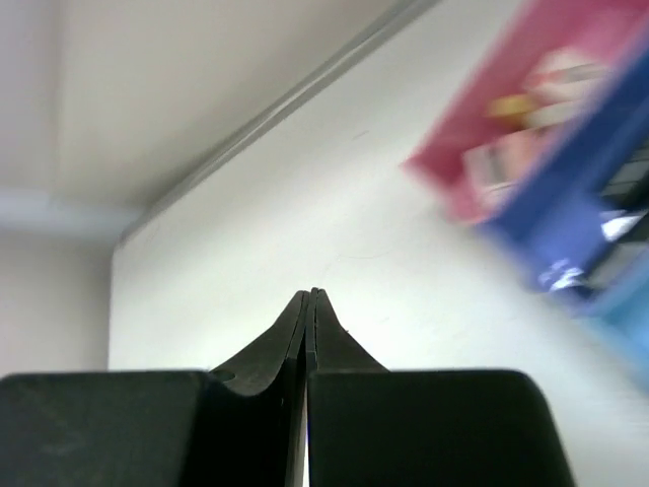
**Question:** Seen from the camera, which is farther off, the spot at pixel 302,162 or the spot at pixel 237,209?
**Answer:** the spot at pixel 237,209

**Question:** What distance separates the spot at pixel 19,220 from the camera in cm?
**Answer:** It's about 80.7 cm away.

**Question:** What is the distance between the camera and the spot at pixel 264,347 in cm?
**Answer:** About 9.1 cm.

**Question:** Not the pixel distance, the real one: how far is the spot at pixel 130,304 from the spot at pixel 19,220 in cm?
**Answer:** 30.8 cm

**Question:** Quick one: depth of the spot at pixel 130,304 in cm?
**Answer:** I'd say 75.0 cm.

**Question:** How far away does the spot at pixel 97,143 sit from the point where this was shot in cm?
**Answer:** Its depth is about 59.2 cm.

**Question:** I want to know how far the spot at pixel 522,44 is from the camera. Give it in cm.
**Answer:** It's about 25.9 cm away.

